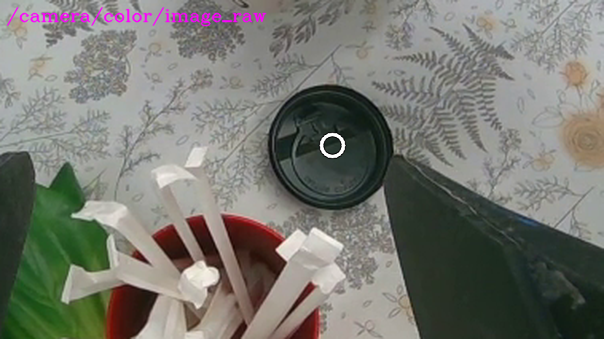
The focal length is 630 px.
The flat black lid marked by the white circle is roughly 92 mm across.
